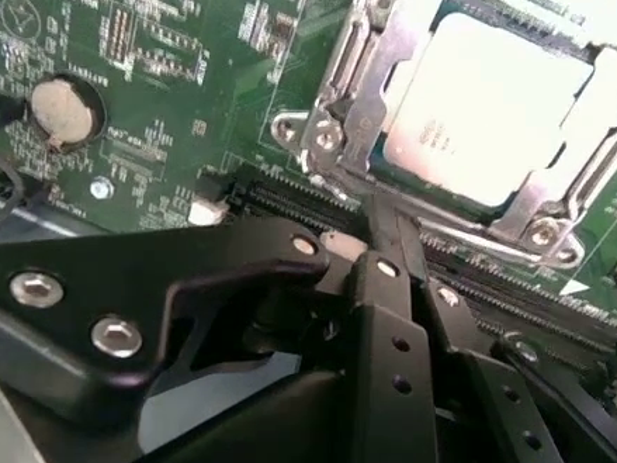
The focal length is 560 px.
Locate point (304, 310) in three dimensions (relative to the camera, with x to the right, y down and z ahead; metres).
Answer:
(-0.001, 0.016, 0.112)

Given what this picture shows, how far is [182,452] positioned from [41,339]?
22 mm

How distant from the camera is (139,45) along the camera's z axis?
169mm

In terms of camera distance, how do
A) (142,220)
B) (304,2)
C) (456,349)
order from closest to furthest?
(456,349) < (304,2) < (142,220)

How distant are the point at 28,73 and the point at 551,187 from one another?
0.535 ft

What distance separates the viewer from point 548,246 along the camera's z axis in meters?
0.163

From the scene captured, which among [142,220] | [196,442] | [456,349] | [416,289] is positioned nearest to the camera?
[196,442]

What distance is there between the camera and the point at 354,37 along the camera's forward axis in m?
0.147

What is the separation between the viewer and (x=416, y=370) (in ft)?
0.288

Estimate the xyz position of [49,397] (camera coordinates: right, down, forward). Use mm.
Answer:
(-32, 21, 70)

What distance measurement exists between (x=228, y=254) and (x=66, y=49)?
111 millimetres

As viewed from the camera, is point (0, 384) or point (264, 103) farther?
point (264, 103)

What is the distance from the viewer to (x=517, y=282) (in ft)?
0.583

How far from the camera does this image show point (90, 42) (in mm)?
172

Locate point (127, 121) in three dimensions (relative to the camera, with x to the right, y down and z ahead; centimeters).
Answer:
(-5.7, -3.5, 18.2)

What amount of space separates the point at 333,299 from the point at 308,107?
7.3cm

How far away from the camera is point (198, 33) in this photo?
163 millimetres

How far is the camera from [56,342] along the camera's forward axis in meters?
0.068

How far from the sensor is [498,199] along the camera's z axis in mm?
158

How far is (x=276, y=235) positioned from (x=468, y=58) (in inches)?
2.80

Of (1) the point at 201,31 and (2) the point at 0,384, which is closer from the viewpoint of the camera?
(2) the point at 0,384

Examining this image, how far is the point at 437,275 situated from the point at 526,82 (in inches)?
2.59

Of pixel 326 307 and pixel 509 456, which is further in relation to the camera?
pixel 326 307
